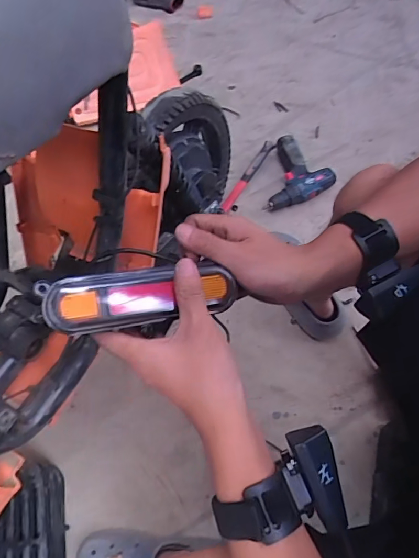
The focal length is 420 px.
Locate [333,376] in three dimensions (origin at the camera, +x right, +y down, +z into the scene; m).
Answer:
(0.245, 0.191, 0.827)

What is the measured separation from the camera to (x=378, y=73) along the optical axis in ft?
4.151

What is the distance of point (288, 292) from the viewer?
363 mm

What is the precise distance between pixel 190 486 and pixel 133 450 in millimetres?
127

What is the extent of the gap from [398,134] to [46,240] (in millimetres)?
953

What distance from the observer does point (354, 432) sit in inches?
30.46

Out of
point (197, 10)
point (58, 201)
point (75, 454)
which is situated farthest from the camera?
point (197, 10)

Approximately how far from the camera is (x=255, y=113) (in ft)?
4.190

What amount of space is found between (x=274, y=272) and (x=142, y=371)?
134 millimetres

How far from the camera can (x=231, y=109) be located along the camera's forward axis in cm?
128.8

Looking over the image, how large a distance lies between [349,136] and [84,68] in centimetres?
100.5

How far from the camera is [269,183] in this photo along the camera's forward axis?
1092 millimetres

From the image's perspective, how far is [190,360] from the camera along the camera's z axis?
11.96 inches

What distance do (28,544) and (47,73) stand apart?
0.625 m

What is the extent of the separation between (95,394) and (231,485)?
24.30 inches

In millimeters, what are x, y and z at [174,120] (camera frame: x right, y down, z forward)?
(-59, -264, 699)

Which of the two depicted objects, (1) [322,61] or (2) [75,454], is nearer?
(2) [75,454]

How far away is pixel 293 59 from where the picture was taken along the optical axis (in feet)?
4.590

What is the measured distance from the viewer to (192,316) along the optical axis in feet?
1.038

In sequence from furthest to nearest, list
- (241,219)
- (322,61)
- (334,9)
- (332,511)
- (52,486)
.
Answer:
1. (334,9)
2. (322,61)
3. (52,486)
4. (241,219)
5. (332,511)

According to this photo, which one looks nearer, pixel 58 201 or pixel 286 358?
pixel 58 201

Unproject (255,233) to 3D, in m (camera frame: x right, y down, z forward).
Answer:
(0.039, -0.039, 0.362)

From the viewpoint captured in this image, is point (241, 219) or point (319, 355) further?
point (319, 355)
